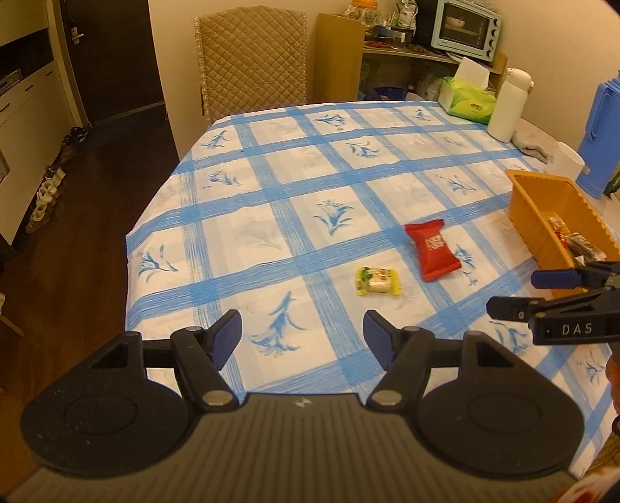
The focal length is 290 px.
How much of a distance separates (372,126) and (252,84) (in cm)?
71.8

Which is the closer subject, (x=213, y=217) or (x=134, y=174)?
(x=213, y=217)

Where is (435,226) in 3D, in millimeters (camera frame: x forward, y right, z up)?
(304, 151, 21)

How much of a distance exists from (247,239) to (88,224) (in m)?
1.558

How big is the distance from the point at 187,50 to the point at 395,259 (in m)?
1.227

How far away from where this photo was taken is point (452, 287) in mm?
286

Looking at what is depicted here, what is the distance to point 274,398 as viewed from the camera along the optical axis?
60 mm

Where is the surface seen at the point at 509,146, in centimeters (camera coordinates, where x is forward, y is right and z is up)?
(53.0, 49.3, 23.4)

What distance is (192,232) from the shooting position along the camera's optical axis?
329 millimetres

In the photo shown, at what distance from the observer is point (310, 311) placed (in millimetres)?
269

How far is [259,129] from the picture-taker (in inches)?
19.29

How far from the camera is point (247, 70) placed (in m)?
0.960

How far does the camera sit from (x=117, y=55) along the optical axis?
181.4 centimetres

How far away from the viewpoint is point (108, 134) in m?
2.032

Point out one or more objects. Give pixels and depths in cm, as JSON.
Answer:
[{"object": "quilted-cover chair", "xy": [250, 58], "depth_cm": 93.0}, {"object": "table", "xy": [271, 185], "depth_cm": 38.5}, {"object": "toaster oven", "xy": [467, 28], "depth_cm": 93.5}]

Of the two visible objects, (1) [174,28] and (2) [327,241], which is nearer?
(2) [327,241]

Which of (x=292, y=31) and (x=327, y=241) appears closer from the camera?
(x=327, y=241)

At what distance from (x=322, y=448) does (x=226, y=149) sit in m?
0.465
